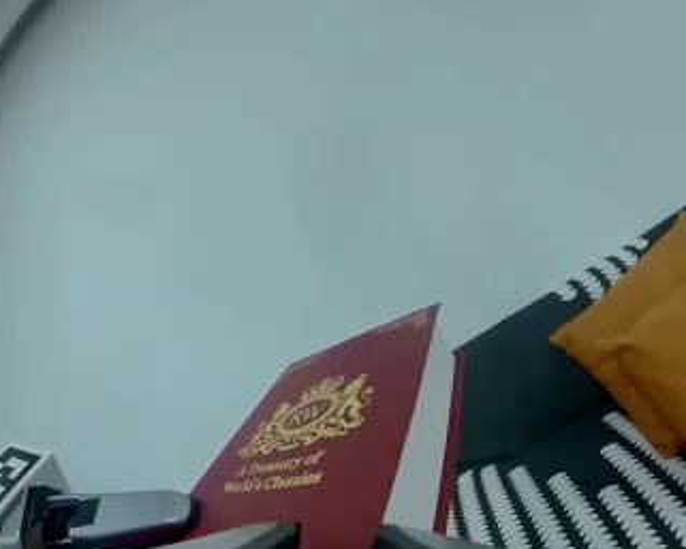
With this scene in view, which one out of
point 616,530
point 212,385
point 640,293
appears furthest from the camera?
point 212,385

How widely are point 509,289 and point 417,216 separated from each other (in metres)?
0.30

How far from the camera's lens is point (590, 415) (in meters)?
0.62

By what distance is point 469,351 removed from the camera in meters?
0.78

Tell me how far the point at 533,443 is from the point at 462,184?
0.68 metres

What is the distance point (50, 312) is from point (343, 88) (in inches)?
49.27

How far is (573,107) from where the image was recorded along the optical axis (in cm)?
75.0

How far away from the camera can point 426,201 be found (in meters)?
0.81

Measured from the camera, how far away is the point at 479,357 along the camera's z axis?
754mm

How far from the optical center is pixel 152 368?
935mm

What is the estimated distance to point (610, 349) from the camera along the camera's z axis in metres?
0.45

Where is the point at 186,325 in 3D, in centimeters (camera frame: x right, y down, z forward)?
(-46.8, 13.6, 91.0)

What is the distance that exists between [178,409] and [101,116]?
3.279ft

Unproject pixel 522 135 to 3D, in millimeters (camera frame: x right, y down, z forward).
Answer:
(443, -372, 773)

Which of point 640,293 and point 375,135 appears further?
point 375,135

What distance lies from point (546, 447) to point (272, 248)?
2.828 feet

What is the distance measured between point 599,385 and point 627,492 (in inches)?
12.89

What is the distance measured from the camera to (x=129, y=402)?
95.7 cm

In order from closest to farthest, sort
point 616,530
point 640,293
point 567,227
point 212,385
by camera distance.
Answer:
point 616,530 → point 640,293 → point 567,227 → point 212,385

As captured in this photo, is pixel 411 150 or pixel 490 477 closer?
pixel 490 477

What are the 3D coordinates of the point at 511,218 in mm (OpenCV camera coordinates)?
(419, -155, 783)

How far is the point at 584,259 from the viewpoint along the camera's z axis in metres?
0.76

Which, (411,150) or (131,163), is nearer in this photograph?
(411,150)
